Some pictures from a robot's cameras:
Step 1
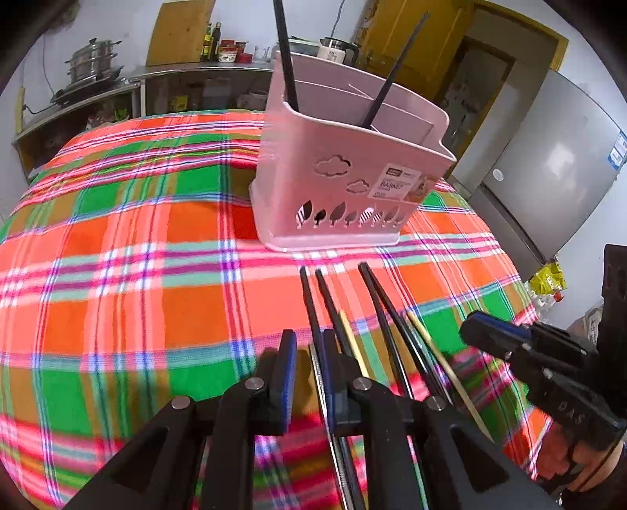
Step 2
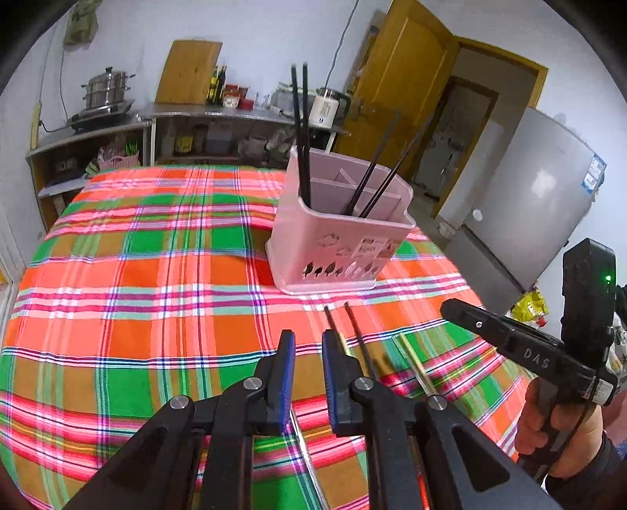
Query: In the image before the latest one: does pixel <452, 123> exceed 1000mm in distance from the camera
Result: yes
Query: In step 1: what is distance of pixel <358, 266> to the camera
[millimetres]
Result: 204
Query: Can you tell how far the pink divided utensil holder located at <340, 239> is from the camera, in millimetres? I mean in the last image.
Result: 244
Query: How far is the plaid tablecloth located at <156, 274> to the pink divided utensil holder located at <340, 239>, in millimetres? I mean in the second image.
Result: 208
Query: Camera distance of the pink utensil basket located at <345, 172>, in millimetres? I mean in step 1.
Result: 148
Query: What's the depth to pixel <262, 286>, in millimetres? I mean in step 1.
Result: 168
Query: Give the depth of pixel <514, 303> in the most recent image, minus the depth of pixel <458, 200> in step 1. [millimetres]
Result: 483
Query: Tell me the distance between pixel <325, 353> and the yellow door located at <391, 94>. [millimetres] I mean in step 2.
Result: 1830
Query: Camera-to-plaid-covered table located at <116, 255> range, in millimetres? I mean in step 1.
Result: 143
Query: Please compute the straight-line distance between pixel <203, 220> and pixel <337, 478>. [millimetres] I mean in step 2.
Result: 344
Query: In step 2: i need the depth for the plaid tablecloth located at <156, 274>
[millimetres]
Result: 232
